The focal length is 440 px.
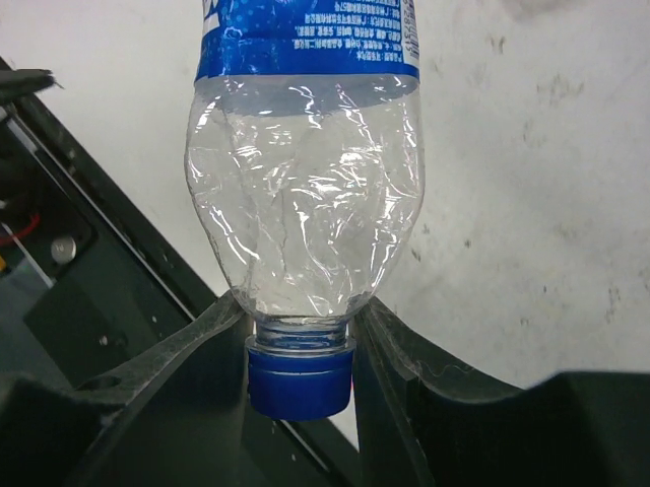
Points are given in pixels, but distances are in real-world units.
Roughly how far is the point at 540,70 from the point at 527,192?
11.2 centimetres

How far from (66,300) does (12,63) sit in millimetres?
303

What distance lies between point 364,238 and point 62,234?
44.4 centimetres

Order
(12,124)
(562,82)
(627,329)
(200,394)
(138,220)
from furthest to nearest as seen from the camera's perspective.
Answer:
(12,124) → (138,220) → (562,82) → (627,329) → (200,394)

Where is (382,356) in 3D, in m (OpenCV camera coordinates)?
(0.011, 0.023, 0.088)

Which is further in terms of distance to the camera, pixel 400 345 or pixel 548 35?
pixel 548 35

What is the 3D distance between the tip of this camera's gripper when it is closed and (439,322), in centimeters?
25.9

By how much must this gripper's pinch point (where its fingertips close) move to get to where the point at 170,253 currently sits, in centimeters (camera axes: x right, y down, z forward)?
(-14.7, -0.8, 28.7)

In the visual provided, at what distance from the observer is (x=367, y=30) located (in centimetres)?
10.8

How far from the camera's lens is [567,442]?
32 millimetres

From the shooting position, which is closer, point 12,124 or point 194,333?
point 194,333

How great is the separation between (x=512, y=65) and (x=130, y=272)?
41.4 centimetres

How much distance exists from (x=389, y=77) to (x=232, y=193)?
4.9 cm

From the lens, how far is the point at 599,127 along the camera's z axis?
38.0cm

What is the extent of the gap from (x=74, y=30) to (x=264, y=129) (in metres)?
0.52

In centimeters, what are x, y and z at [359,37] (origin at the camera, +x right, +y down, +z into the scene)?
(0.8, -5.1, 10.8)

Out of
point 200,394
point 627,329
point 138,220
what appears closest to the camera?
point 200,394

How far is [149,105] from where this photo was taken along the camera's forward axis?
1.524 feet

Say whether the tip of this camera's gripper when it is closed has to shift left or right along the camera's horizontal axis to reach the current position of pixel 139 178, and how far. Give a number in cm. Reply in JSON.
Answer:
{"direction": "left", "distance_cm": 18.6}

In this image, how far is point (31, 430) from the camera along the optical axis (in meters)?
0.03

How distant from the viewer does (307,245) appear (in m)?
0.11

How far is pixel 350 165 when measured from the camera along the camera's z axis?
111 mm

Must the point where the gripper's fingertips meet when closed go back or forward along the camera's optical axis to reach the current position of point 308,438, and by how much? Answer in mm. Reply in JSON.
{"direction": "forward", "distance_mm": 237}

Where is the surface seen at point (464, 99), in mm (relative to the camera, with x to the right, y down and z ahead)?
(127, -131, 404)

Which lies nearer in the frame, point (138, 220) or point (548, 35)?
point (548, 35)

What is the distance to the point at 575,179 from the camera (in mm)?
377

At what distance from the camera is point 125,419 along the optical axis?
4.5cm
